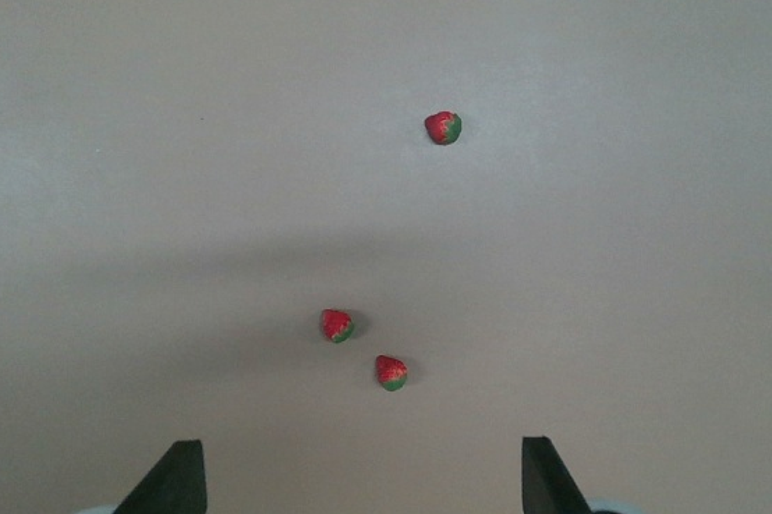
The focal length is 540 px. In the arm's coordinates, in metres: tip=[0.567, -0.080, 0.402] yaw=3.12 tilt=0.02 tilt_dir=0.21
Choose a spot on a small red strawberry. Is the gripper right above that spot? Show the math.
Small red strawberry: at (443, 126)
Spot straight below the gripper: (391, 260)
Error right in the picture: about 0.054 m
Error up in the picture: about 0.136 m
Picture right, in the arm's axes = (cos(yaw), sin(yaw)) = (cos(3.12), sin(3.12)) = (-1.000, 0.022)
Picture up, in the arm's axes = (-sin(yaw), cos(yaw)) = (-0.022, -1.000)
Move = error right * picture right + error up * picture up = 0.054 * (-1.000, 0.022) + 0.136 * (-0.022, -1.000) = (-0.057, -0.135) m
Goal = tip + move = (0.567, -0.080) + (-0.057, -0.135) = (0.510, -0.215) m
Length of the move = sqrt((-0.057)^2 + (-0.135)^2) = 0.147 m
Lined up (within 0.02 m)? 0.147 >= 0.02, so no
